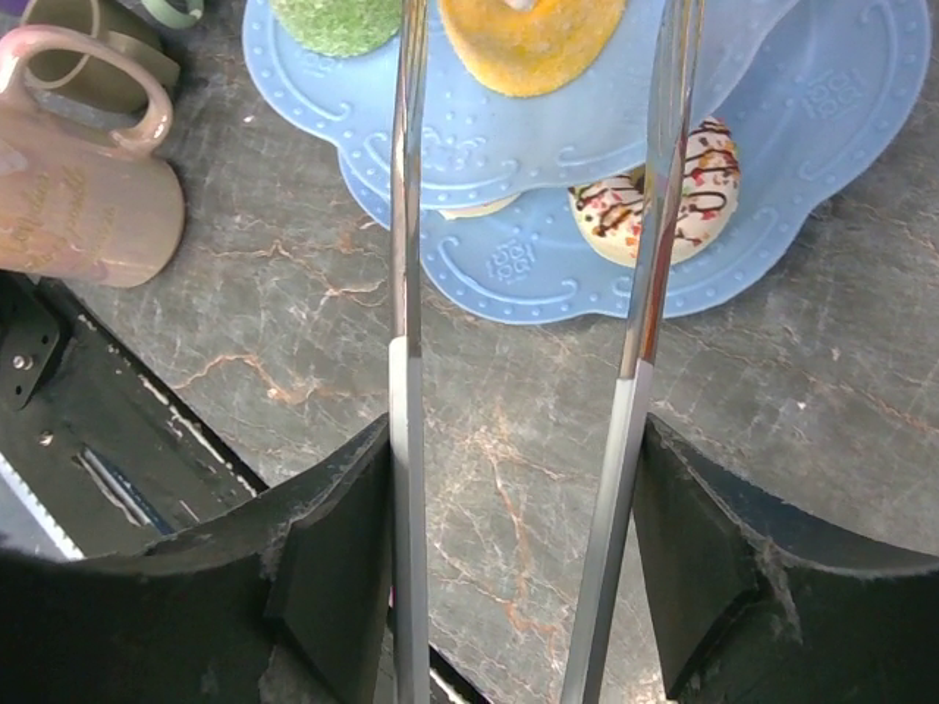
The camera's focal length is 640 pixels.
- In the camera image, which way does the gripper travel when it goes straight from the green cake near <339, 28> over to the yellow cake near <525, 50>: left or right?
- Right.
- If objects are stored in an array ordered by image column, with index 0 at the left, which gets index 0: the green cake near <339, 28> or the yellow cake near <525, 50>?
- The green cake.
